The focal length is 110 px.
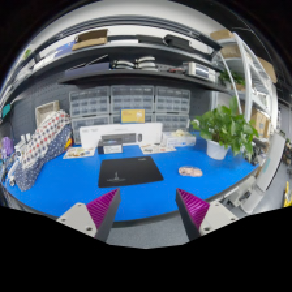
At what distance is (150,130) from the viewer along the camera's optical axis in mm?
735

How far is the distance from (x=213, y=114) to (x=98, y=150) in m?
0.743

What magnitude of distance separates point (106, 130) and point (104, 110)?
0.141m

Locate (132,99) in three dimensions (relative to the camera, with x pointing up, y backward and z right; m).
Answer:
(0.297, -0.696, -0.090)

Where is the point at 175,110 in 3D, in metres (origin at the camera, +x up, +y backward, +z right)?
(0.260, -0.791, 0.213)

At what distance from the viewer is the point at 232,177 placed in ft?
1.363

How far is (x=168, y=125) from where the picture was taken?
2.726ft

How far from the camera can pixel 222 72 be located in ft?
2.314

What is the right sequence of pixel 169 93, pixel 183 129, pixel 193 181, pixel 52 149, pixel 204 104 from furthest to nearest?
pixel 204 104, pixel 183 129, pixel 169 93, pixel 52 149, pixel 193 181

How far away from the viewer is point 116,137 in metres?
0.702

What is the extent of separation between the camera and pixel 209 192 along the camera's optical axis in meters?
0.358

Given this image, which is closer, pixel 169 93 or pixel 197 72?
pixel 197 72

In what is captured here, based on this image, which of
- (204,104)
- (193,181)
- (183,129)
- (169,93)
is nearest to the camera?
(193,181)

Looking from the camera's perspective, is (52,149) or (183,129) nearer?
(52,149)

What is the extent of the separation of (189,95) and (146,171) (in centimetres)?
65.2

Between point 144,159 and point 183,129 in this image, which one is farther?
point 183,129

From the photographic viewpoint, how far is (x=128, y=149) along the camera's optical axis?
696 millimetres

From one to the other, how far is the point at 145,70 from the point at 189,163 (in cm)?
53.6

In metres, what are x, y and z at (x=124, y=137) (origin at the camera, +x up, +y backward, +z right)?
(0.051, -0.715, -0.138)

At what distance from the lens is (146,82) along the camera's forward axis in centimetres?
82.0

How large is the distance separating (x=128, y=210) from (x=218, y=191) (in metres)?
0.343

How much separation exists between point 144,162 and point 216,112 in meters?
0.541

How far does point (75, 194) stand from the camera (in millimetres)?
329
